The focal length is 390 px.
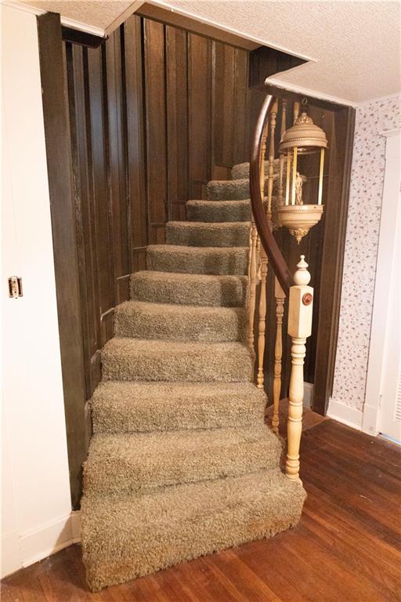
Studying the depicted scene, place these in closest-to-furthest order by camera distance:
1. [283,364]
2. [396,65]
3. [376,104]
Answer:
[396,65]
[376,104]
[283,364]

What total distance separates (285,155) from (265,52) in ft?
2.19

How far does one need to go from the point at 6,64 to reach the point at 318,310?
8.06 ft

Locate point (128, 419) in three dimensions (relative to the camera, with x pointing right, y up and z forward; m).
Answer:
(-0.36, -0.60, 1.96)

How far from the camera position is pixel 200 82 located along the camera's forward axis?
340 centimetres

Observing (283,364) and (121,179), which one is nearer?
(121,179)

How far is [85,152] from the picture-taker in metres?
1.95

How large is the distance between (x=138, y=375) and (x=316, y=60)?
1.83 metres

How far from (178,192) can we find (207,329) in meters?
1.44

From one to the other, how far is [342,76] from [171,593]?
8.38ft

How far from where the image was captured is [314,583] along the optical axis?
1.59 metres

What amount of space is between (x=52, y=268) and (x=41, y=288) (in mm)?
93

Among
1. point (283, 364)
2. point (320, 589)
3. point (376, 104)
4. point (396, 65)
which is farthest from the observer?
point (283, 364)

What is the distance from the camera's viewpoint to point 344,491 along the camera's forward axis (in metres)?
2.15

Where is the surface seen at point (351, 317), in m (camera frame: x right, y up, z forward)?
(1.07, -0.12, 2.77)

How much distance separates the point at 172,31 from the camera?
10.1ft

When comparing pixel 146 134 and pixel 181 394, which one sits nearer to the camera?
pixel 181 394

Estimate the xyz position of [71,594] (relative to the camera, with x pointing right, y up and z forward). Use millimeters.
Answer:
(-512, -1166, 1548)

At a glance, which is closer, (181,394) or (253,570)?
(253,570)

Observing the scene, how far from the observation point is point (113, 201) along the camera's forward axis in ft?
7.99

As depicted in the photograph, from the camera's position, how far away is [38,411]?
164 cm

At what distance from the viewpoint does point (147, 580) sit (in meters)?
1.61

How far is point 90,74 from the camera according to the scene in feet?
6.93
